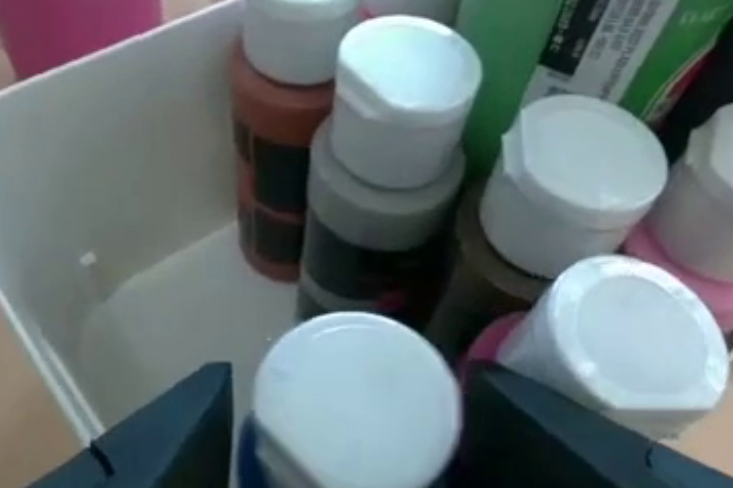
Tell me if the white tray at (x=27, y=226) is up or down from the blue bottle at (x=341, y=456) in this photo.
up
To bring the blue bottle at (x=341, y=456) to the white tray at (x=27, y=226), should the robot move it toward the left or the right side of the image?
left
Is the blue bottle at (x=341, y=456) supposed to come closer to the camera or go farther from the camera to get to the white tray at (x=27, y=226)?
farther
